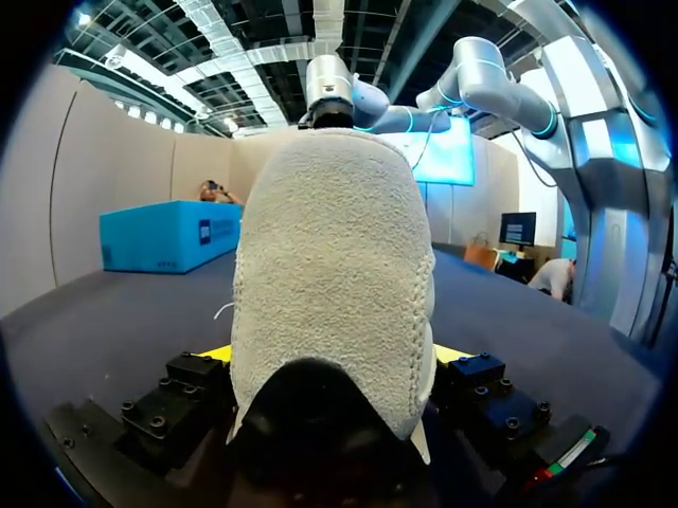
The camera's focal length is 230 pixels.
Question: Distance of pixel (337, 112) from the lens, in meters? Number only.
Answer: 0.310

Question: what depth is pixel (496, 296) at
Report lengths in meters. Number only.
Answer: 0.271

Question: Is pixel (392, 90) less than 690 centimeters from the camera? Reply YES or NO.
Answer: YES.

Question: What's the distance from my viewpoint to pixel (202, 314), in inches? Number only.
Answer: 8.3

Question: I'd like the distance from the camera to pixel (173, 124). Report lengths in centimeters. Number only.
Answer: 369.2

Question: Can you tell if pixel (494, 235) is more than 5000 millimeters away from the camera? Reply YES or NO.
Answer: NO.

